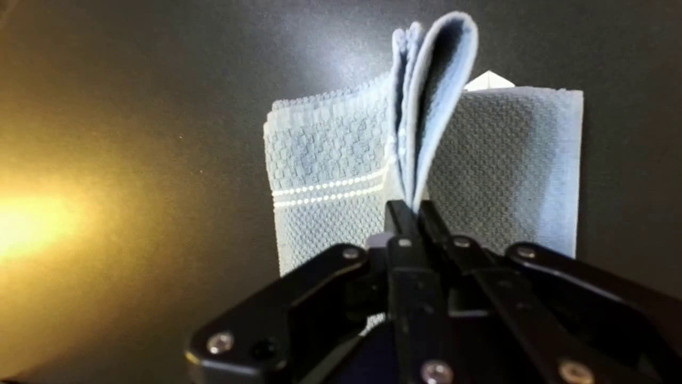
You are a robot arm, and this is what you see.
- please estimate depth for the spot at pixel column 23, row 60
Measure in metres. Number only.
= 0.440
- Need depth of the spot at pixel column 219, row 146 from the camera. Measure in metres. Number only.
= 0.363
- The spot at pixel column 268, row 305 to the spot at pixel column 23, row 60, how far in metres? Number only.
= 0.515
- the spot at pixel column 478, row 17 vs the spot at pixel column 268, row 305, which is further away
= spot at pixel column 478, row 17
